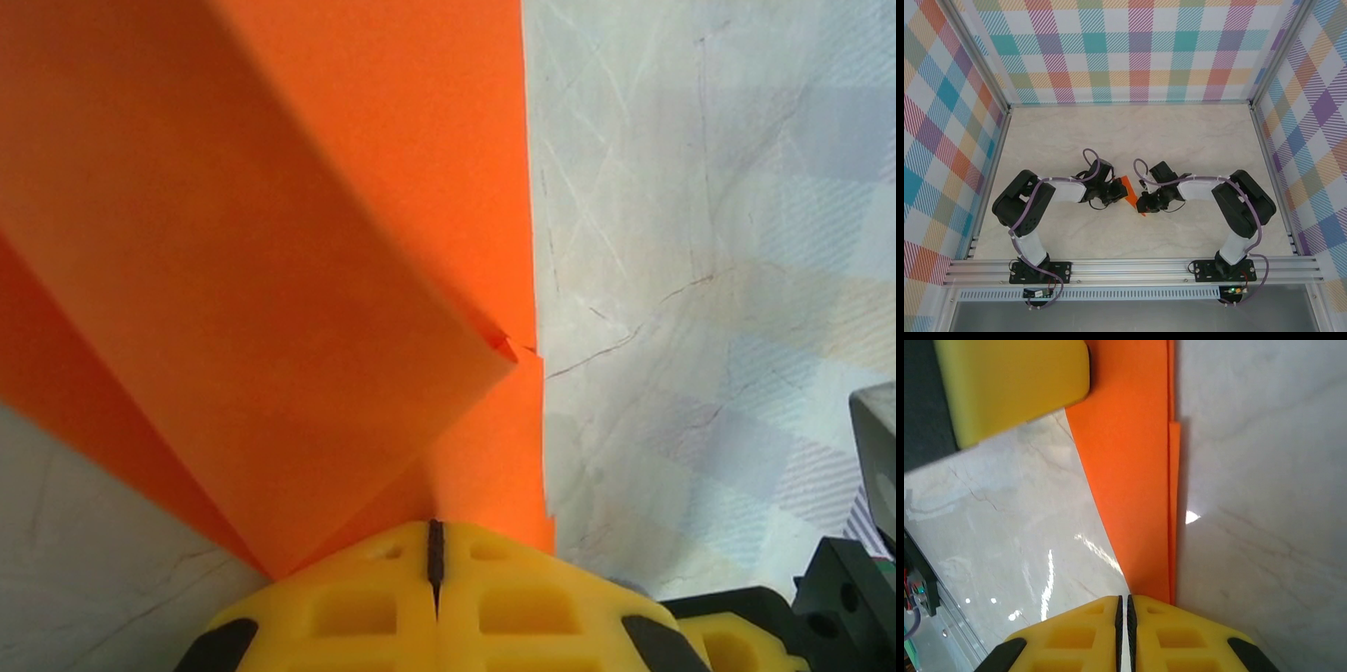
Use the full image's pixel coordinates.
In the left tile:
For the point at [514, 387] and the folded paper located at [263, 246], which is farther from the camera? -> the point at [514, 387]
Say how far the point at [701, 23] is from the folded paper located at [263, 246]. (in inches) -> approx. 3.8 in
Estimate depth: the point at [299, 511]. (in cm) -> approx. 7.3 cm
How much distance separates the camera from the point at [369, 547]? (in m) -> approx. 0.080 m
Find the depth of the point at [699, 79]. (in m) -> approx. 0.116 m
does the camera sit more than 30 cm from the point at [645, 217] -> no
